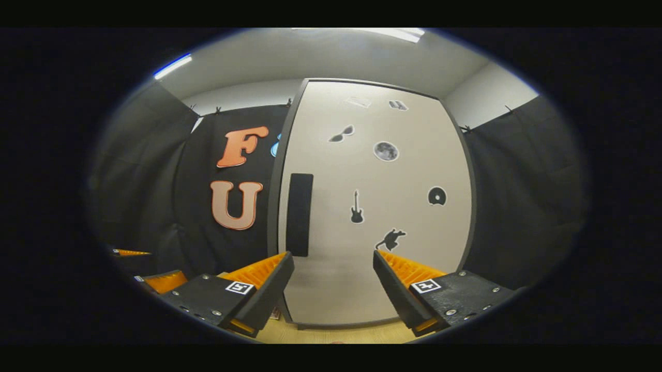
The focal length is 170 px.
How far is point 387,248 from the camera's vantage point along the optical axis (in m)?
0.243

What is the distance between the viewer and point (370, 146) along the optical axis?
11.22 inches

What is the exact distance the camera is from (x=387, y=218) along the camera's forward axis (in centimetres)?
25.5

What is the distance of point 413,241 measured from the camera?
24.8 cm

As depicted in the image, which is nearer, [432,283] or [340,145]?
[432,283]

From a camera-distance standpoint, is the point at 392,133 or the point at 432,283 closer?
the point at 432,283

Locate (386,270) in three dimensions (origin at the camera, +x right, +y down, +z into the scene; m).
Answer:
(0.043, 0.072, 0.110)

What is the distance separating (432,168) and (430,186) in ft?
0.144

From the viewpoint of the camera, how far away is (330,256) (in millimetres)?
238

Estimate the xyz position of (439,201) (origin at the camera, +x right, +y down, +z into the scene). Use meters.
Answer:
(0.206, 0.024, 0.265)

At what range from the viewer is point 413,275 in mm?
92

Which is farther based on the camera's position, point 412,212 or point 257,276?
point 412,212

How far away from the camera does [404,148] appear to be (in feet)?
0.948

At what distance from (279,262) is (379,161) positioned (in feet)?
0.778

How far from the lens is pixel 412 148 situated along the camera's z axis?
290 millimetres

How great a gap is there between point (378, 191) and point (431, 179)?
116 millimetres

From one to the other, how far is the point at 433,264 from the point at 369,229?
161 mm

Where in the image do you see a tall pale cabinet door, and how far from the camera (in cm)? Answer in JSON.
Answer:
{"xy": [336, 170], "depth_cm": 26.9}
